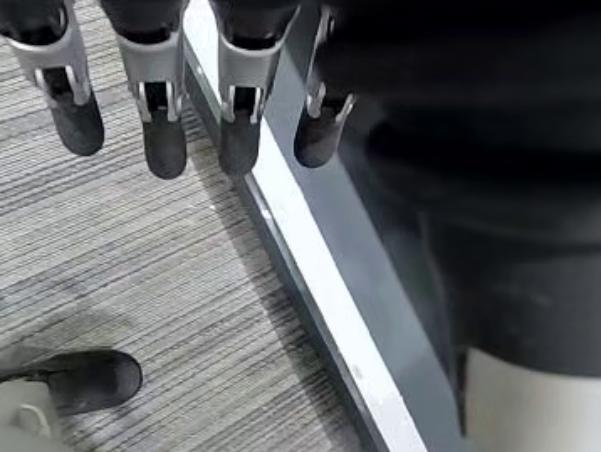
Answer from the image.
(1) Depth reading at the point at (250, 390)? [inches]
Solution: 22.9 inches.
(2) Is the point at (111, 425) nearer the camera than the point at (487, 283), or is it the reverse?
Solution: The point at (487, 283).
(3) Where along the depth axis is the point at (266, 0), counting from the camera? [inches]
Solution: 3.1 inches.
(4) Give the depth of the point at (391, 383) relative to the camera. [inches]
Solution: 19.7 inches.
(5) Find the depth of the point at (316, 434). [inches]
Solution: 23.9 inches.
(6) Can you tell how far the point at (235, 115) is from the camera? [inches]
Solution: 6.5 inches.
